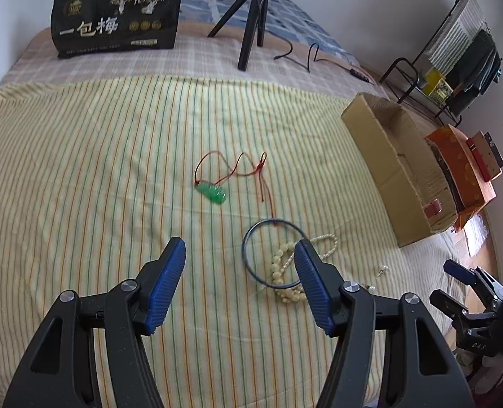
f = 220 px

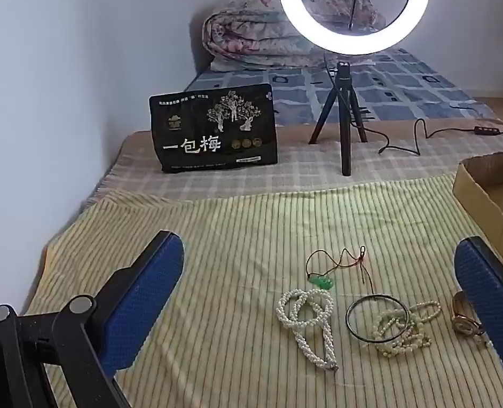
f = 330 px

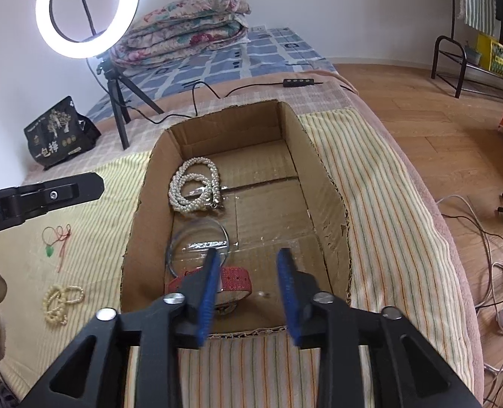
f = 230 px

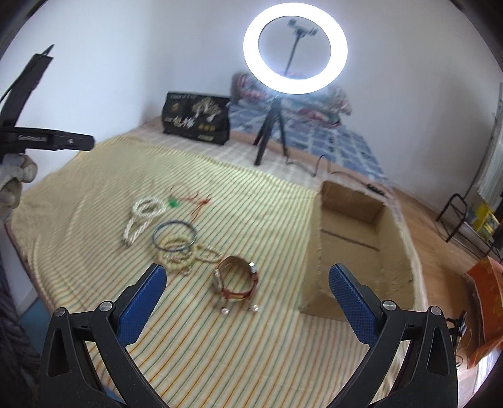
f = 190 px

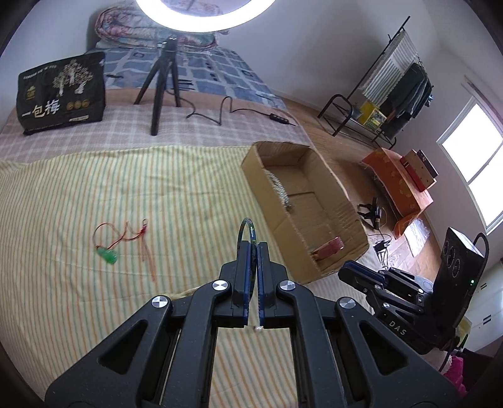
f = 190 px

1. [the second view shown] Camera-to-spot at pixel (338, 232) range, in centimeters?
~45.6 cm
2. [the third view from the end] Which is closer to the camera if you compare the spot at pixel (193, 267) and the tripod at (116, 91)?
The spot at pixel (193, 267)
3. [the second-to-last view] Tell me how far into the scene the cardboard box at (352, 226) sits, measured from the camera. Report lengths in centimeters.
~36.0 cm
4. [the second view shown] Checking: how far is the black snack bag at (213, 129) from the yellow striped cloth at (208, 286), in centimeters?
~30.8 cm
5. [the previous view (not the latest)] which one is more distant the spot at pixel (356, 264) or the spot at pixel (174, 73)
The spot at pixel (174, 73)
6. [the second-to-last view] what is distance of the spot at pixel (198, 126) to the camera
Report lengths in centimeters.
~54.6 cm
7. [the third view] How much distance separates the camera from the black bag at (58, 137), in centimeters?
~42.3 cm
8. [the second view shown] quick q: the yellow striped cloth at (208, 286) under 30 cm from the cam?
No
